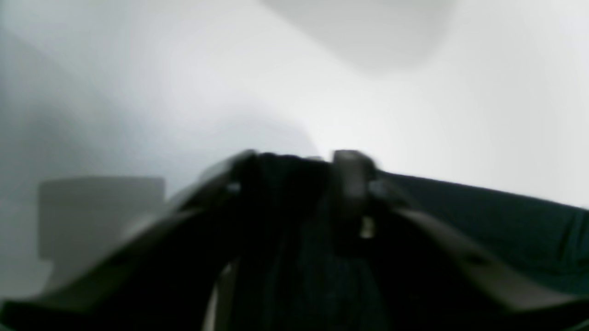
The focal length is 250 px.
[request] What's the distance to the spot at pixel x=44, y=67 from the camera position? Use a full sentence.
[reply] In this image, the depth of the spot at pixel x=44, y=67 is roughly 11.4 cm.
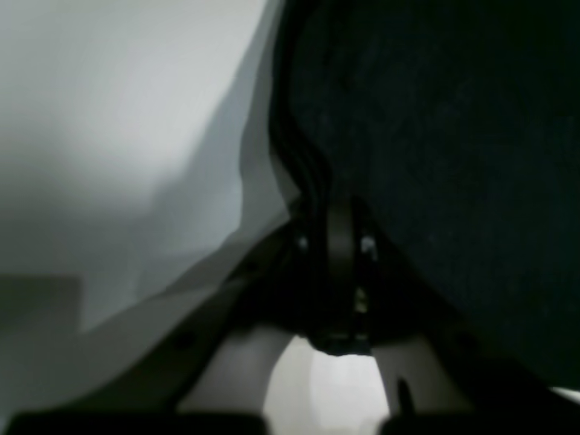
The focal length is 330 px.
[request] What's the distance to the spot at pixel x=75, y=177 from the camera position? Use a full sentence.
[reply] In this image, the depth of the spot at pixel x=75, y=177 is roughly 11.5 cm.
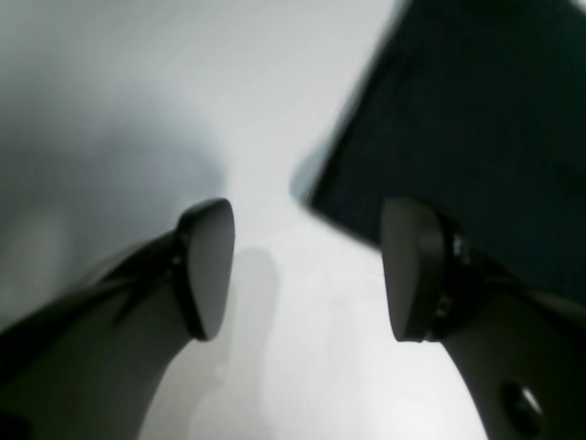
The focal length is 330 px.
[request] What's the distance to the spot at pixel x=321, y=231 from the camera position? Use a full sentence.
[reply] In this image, the depth of the spot at pixel x=321, y=231 is roughly 19.2 cm.
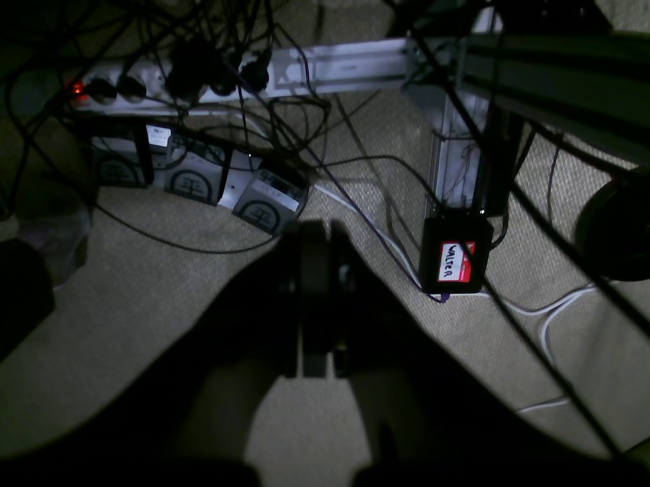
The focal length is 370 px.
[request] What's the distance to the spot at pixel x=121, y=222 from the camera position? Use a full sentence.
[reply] In this image, the depth of the spot at pixel x=121, y=222 is roughly 79.5 cm.
